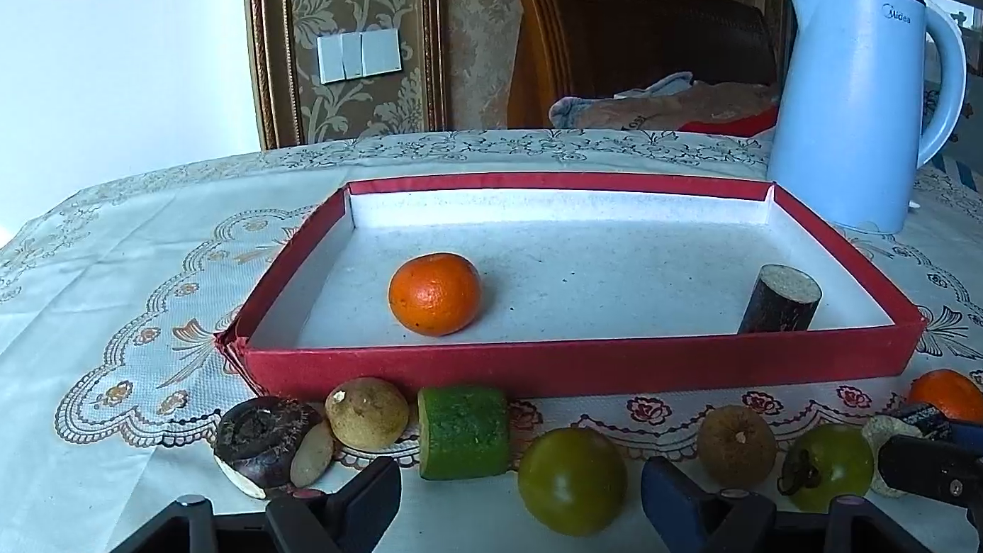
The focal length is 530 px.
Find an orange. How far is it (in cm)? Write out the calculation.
Pixel: (434, 291)
Endpoints: (390, 304), (480, 286)
Size in pixels = √((480 − 390)² + (304 − 286)²) = 92 px
Actual size ≈ 4.3 cm
Depth = focal length × actual size ÷ size in pixels = 530 × 4.3 ÷ 92 = 24.8 cm
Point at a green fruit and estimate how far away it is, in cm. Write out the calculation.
Pixel: (572, 473)
Endpoints: (518, 482), (626, 482)
Size in pixels = 626 − 518 = 108 px
Actual size ≈ 3.3 cm
Depth = focal length × actual size ÷ size in pixels = 530 × 3.3 ÷ 108 = 16.2 cm
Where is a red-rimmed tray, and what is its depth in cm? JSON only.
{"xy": [627, 278], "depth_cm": 30.1}
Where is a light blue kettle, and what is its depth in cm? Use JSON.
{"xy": [852, 146], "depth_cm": 37.3}
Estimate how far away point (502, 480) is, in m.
0.183
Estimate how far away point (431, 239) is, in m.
0.342
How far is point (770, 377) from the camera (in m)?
0.219
